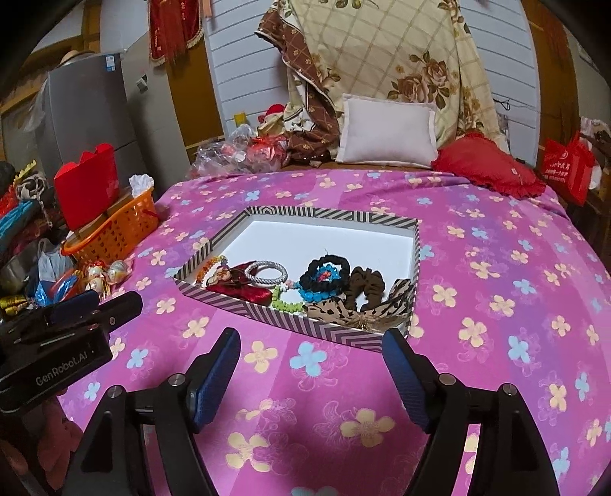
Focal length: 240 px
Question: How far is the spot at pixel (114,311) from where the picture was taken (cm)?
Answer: Approx. 11.1 cm.

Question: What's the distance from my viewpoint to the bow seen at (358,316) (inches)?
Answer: Approx. 9.6 in.

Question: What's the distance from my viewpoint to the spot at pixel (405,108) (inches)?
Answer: Approx. 30.5 in.

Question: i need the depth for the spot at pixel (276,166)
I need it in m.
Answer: Approx. 0.830 m.

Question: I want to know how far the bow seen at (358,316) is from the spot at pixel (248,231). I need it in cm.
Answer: Approx. 30.3 cm.

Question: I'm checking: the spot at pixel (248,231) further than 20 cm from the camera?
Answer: Yes.

